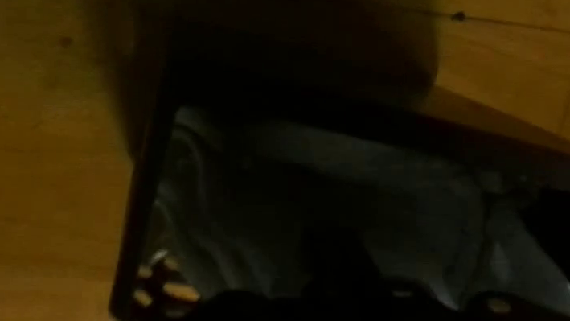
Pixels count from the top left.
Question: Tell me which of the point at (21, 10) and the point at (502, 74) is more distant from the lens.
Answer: point at (502, 74)

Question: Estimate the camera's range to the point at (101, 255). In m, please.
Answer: 0.292

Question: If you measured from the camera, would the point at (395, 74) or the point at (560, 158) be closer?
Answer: point at (560, 158)

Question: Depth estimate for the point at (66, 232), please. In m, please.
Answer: 0.284

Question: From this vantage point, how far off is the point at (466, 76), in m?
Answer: 0.296

